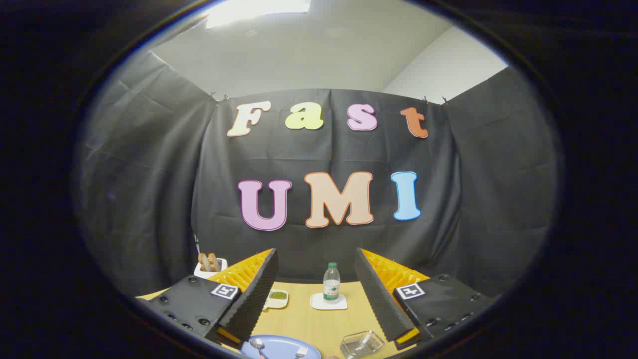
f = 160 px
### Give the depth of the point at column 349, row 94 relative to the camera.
About 97.4 centimeters from the camera.

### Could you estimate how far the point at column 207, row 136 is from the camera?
92.7 centimeters from the camera.

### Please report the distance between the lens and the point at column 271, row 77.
I'd estimate 157.3 centimeters.

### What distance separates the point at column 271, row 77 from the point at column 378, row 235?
Around 226.2 centimeters.

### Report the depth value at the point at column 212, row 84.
138.2 centimeters, roughly.

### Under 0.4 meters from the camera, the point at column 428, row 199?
No.

